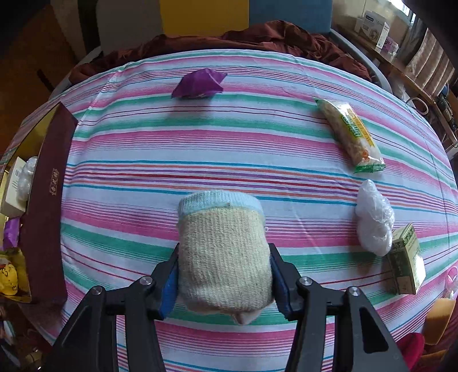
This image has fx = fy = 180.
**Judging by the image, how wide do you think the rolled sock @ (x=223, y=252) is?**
5.1 cm, roughly.

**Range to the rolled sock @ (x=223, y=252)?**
Roughly 8.6 cm from the viewpoint.

